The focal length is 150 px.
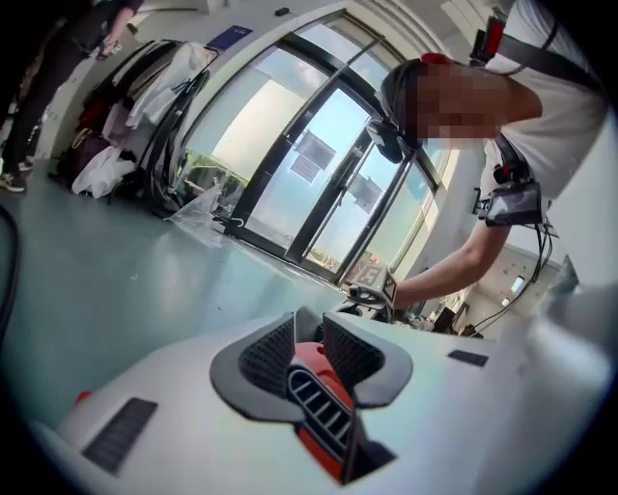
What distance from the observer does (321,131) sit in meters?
1.569

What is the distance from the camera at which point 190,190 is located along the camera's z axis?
1375 mm

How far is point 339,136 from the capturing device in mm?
1644

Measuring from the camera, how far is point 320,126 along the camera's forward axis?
154.8 centimetres
